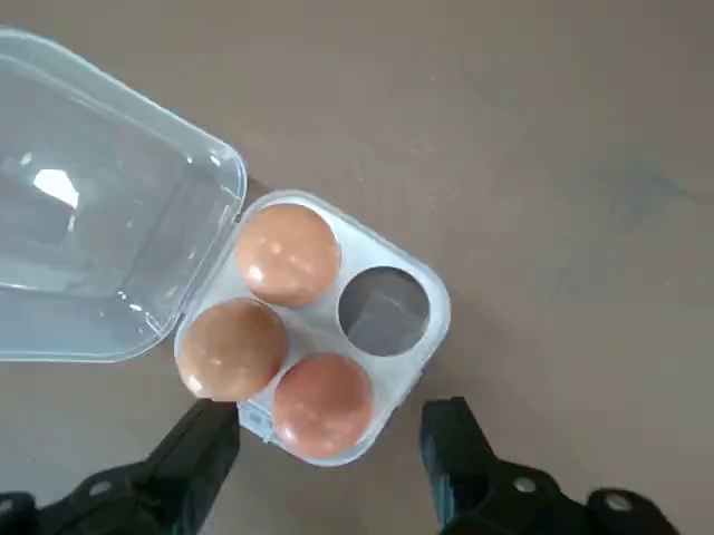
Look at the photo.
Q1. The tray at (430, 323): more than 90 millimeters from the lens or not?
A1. yes

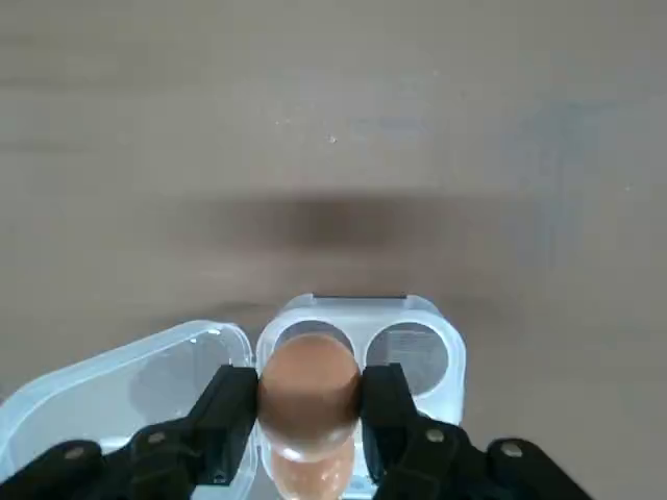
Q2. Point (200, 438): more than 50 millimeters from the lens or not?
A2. yes

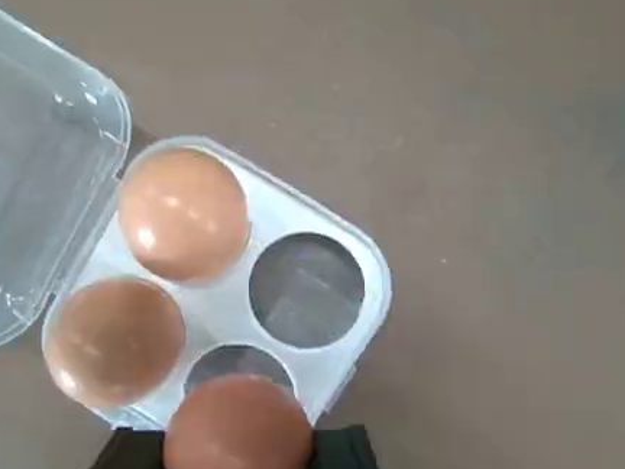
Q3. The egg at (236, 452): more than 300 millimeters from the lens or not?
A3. no

